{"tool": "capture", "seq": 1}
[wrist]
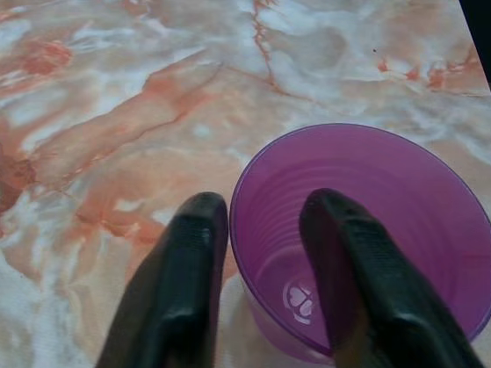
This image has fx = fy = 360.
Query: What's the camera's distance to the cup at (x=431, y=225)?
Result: 0.124 m
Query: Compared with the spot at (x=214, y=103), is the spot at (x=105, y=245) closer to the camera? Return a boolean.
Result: true
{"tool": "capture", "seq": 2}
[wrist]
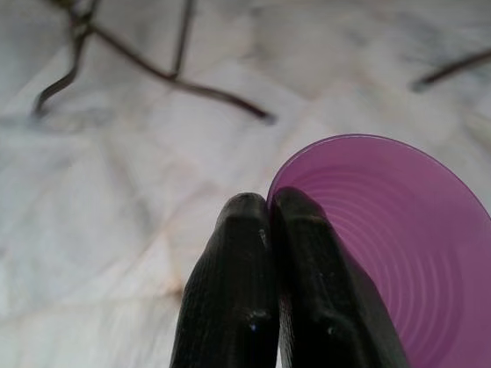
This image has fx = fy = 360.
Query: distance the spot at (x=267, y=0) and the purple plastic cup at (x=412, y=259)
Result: 0.974 m
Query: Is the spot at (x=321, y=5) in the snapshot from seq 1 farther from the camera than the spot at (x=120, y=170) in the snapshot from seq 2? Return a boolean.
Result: false
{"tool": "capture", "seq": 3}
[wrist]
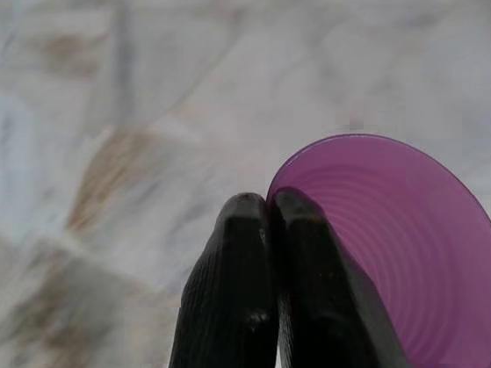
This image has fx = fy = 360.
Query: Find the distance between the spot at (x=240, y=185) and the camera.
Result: 0.768 m
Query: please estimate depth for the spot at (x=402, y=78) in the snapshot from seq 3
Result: 0.773 m
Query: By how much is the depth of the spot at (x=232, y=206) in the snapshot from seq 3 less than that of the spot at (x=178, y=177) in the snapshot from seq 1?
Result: 0.127 m
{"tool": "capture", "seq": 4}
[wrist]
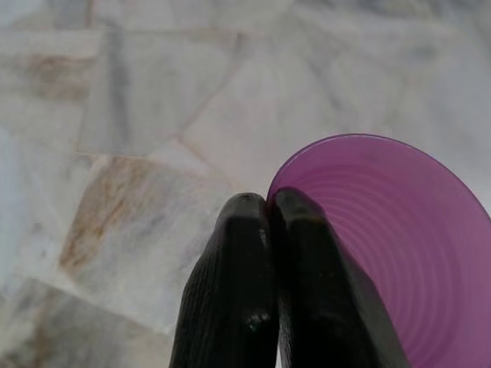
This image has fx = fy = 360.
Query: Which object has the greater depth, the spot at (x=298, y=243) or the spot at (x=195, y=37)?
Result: the spot at (x=195, y=37)
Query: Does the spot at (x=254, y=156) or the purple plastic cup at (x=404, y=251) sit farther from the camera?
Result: the spot at (x=254, y=156)
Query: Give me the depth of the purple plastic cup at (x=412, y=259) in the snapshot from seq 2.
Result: 0.125 m
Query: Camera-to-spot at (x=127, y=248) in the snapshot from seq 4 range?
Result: 0.747 m
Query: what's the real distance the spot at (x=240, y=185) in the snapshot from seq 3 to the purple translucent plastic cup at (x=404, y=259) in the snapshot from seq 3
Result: 0.647 m
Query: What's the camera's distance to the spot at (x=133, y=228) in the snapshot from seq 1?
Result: 0.190 m
